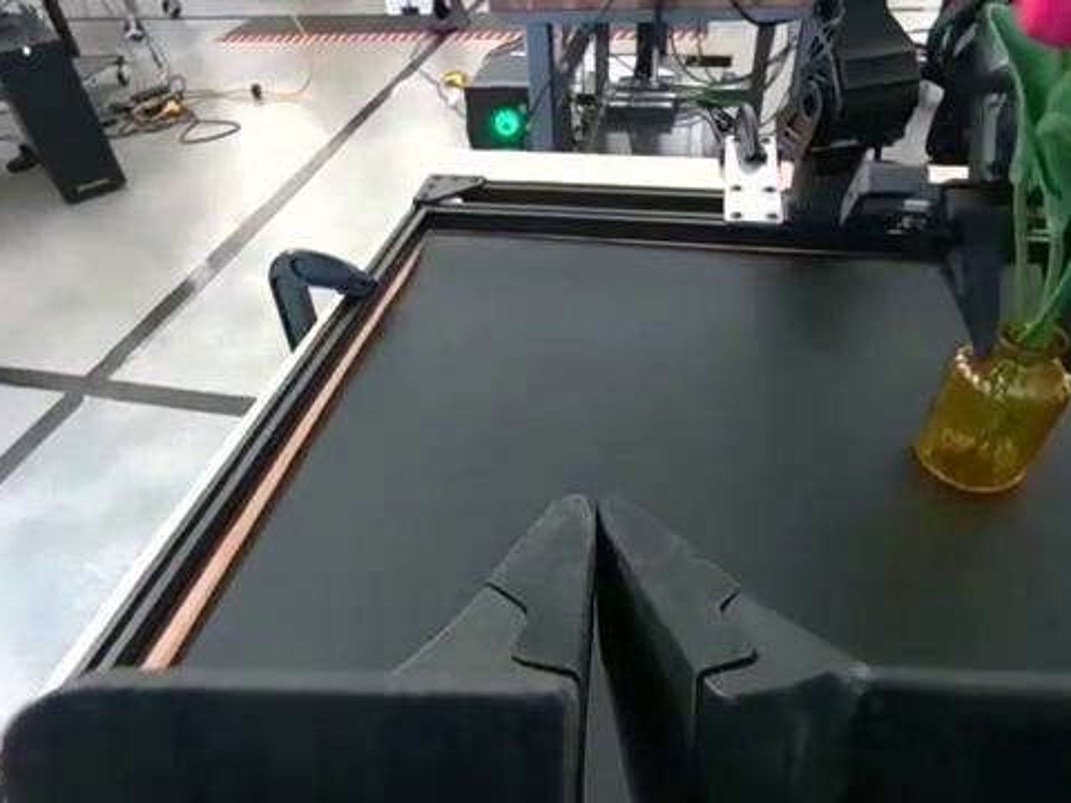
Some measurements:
Width-wise, the yellow vase comes in at six centimetres.
